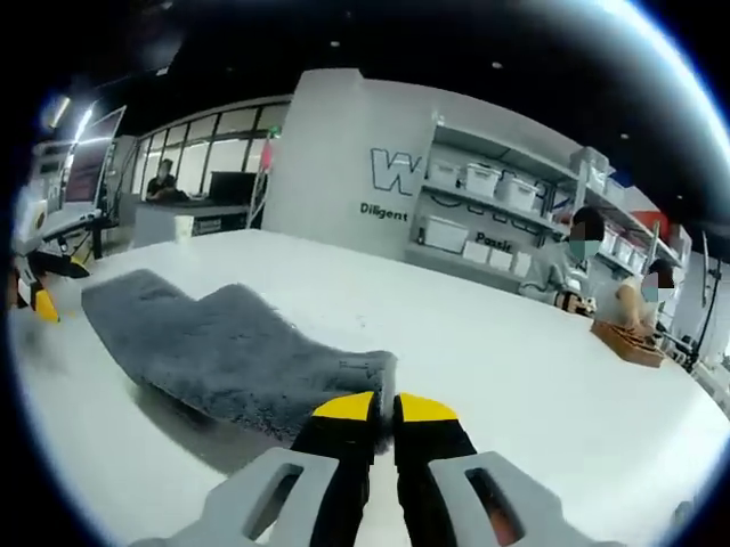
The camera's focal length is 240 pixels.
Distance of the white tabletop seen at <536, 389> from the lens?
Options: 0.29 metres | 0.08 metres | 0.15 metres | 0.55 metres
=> 0.29 metres
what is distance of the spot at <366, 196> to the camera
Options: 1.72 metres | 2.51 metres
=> 2.51 metres
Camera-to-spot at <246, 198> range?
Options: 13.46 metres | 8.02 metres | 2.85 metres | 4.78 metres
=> 2.85 metres
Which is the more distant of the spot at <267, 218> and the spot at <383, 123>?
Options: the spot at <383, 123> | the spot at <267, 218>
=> the spot at <267, 218>
